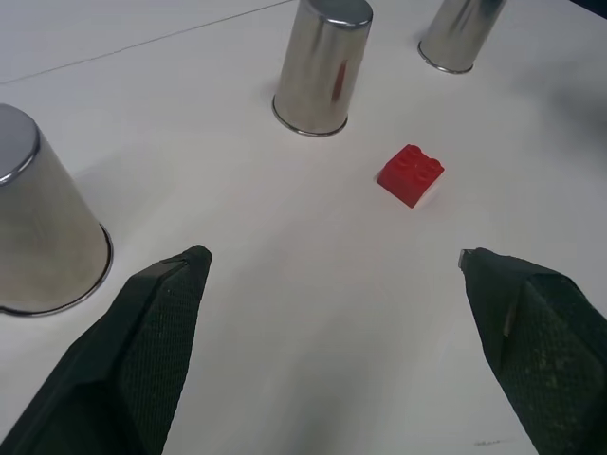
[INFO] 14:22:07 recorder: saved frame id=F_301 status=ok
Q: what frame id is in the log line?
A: F_301
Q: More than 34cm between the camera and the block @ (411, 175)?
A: No
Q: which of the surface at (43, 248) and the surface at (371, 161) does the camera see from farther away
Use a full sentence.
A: Depth comparison of the surface at (43, 248) and the surface at (371, 161): the farther is the surface at (371, 161).
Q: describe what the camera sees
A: A red toy brick and three shiny metal cylinders sit on a white surface, with two dark gripper fingers at the bottom corners.
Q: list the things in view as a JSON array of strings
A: ["red toy brick", "metal cylinder", "metal cylinder", "metal cylinder", "dark gripper finger", "dark gripper finger", "white surface"]
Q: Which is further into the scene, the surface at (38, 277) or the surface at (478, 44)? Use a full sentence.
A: For the surface at (38, 277) versus the surface at (478, 44), the deeper object is the surface at (478, 44).
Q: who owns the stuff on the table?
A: Can't tell from the photo.
